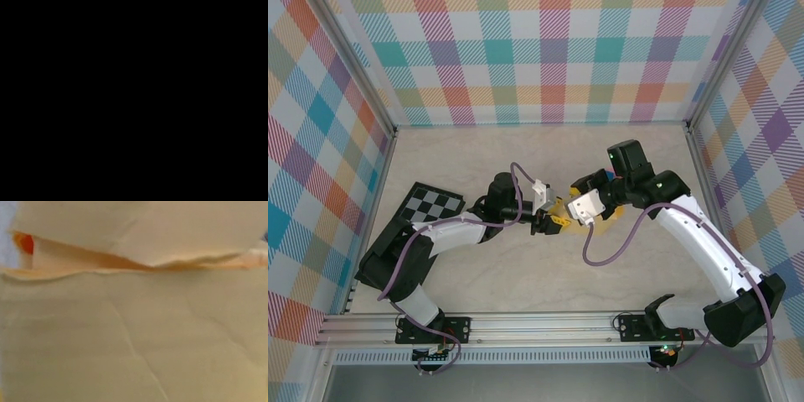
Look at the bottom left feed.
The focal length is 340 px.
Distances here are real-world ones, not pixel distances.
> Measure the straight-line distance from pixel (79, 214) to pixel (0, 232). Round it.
46 cm.
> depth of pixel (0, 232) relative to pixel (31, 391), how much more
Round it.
42 cm.
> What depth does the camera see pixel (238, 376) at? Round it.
5 cm.
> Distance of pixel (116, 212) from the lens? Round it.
5 cm.
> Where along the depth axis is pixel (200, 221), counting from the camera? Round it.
5 cm.
